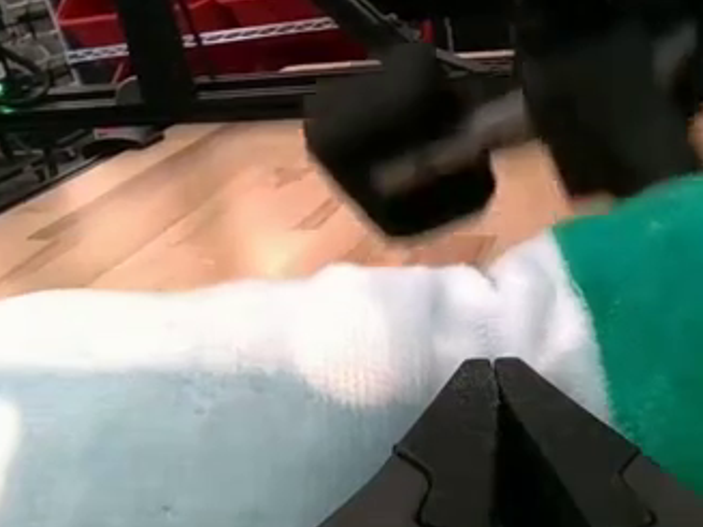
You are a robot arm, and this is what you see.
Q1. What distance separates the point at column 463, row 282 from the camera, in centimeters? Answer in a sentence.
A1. That's 12.3 centimeters.

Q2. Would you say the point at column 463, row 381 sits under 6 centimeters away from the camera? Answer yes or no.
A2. No

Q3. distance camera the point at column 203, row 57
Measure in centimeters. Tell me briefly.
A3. Roughly 53.0 centimeters from the viewpoint.

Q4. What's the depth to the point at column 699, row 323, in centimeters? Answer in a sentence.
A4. I'd estimate 10.3 centimeters.

